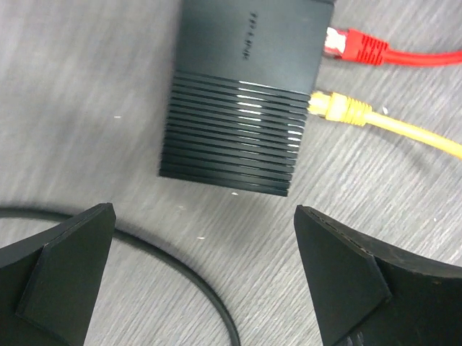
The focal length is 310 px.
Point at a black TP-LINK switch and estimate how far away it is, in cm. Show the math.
Pixel: (250, 41)
Edge pixels: (172, 79), (308, 98)
Apparent size = sqrt((308 - 172)^2 + (98 - 79)^2) = 137 px
Actual size ≈ 6.2 cm
Distance from the camera = focal length * actual size / apparent size = 310 * 6.2 / 137 = 14.0 cm
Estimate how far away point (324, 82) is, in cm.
16.6
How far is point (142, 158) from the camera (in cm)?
17.5
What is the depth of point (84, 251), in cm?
11.3
